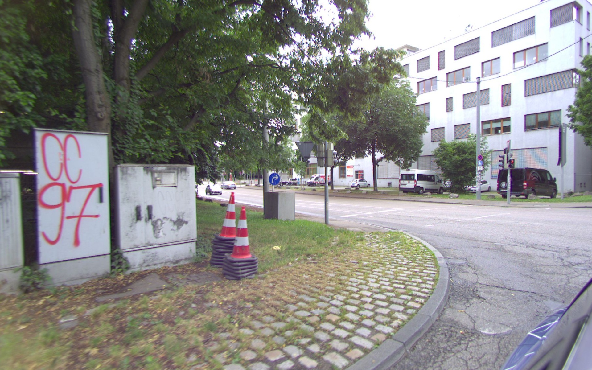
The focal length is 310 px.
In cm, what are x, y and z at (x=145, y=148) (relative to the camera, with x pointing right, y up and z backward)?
(-268, 58, -560)

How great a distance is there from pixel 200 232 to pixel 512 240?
8.38 m

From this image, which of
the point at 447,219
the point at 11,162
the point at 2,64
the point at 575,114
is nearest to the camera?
the point at 2,64

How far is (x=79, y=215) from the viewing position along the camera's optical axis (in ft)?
13.5

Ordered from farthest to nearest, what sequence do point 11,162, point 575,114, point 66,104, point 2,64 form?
point 575,114, point 66,104, point 11,162, point 2,64

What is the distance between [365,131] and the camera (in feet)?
101

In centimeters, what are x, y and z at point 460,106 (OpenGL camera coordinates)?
(2315, 991, -4210)

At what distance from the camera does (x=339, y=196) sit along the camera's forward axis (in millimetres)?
32161

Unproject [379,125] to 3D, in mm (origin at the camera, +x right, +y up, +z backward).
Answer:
(9044, 5579, -31609)

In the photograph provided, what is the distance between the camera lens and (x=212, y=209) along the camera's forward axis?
16159mm

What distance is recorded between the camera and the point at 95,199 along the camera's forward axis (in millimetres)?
4235

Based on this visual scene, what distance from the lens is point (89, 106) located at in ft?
14.9

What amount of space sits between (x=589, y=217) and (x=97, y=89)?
17.0 meters

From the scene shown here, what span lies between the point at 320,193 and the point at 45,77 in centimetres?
3356

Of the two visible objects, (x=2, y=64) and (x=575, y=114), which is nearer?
(x=2, y=64)

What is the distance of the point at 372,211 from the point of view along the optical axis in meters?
17.6

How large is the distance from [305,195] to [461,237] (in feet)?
84.3

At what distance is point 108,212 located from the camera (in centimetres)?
432

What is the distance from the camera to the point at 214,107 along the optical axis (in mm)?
6723

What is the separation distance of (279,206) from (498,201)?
16.7 m

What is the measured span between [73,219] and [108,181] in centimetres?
64

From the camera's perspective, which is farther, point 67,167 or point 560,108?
point 560,108
